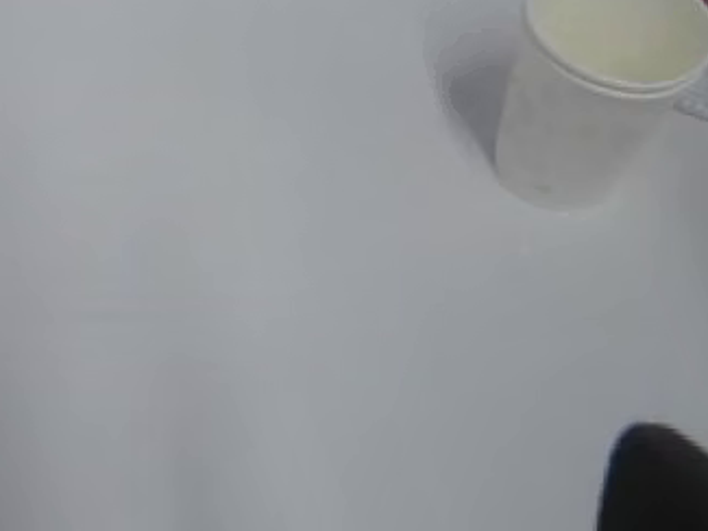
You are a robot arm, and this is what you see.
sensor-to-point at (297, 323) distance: 40.6cm.
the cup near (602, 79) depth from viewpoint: 38.8cm.
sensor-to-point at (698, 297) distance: 43.8cm.
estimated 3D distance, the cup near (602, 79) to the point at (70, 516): 23.6cm.
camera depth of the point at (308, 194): 44.4cm.
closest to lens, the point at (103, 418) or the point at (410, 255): The point at (103, 418).
